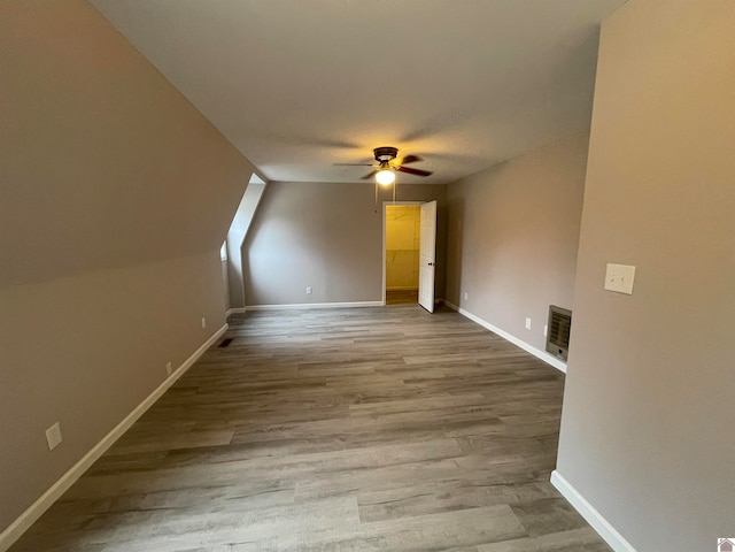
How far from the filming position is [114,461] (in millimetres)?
1773

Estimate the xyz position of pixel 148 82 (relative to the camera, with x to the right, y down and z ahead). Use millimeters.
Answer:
(-1209, -1070, 1592)

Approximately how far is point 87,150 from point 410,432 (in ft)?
8.13

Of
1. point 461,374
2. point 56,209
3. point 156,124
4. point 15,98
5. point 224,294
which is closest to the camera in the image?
point 15,98

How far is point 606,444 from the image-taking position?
133 centimetres

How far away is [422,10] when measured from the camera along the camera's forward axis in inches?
48.1

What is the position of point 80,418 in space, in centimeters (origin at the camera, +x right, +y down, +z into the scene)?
(-168, 83, 169)

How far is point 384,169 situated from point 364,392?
227cm

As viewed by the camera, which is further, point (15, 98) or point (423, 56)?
point (423, 56)

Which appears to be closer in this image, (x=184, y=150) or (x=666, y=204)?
(x=666, y=204)

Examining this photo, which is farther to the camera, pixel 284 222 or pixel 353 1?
pixel 284 222

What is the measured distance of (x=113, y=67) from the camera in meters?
1.35

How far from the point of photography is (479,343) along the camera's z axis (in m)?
3.73

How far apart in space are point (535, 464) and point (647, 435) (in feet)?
2.63

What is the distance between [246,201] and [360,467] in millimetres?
4345

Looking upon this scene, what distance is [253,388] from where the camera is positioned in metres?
2.65

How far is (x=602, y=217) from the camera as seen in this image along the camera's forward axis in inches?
51.6

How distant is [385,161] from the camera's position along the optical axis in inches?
119

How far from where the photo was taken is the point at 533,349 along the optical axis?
3355 mm

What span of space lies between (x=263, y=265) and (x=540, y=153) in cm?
449

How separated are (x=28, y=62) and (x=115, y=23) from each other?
0.45 metres

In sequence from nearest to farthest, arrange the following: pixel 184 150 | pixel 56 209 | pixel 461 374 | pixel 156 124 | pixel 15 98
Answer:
pixel 15 98 < pixel 56 209 < pixel 156 124 < pixel 184 150 < pixel 461 374

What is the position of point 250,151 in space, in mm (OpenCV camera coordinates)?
(-1279, -1367, 3160)
